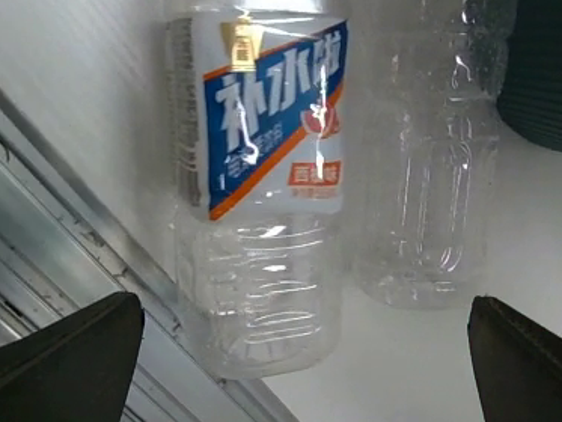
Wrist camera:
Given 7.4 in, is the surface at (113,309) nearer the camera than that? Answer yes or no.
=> yes
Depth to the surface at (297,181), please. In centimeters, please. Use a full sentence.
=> The estimated depth of the surface at (297,181) from the camera is 21.8 cm.
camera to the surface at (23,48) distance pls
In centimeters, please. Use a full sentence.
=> The distance between the lens and the surface at (23,48) is 23.7 cm.
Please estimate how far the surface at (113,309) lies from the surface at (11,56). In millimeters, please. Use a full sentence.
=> The estimated distance from the surface at (11,56) to the surface at (113,309) is 146 mm.
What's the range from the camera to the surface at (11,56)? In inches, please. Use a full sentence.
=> Seen from the camera, the surface at (11,56) lies at a depth of 9.3 in.
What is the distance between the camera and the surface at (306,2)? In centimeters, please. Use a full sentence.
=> The z-distance from the camera to the surface at (306,2) is 20.7 cm.
